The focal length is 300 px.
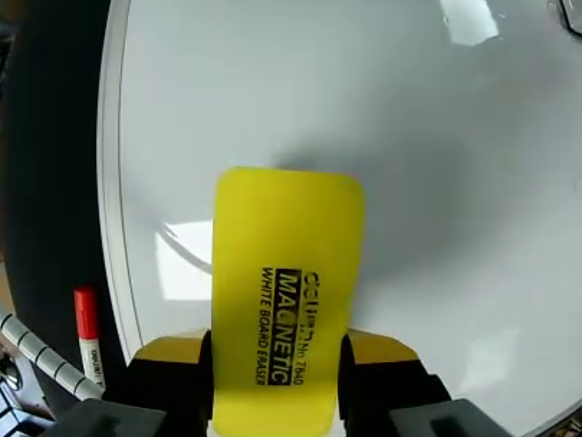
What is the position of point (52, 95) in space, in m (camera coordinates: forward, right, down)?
(0.158, -0.176, -0.089)

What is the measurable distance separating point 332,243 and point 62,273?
196mm

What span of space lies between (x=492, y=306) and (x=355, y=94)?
16.4cm

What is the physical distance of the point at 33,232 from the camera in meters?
0.169

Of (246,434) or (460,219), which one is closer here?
(246,434)

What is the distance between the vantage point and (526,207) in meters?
0.160

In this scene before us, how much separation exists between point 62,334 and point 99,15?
247 mm

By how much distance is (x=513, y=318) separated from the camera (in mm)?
167

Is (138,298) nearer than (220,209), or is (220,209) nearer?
(220,209)

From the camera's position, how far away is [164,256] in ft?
0.535

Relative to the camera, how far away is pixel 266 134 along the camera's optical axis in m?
0.157

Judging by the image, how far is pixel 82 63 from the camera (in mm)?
155

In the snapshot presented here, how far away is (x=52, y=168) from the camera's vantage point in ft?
0.536

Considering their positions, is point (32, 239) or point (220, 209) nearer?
point (220, 209)

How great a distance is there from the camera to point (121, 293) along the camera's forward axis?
0.166m

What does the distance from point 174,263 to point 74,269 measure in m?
0.085

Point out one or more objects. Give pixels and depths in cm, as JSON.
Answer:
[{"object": "bare board", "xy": [384, 66], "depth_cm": 15.4}, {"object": "eraser", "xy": [286, 283], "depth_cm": 9.1}, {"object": "marker", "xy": [89, 332], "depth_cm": 16.7}]

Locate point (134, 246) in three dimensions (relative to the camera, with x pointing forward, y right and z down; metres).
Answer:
(0.163, -0.093, 0.018)
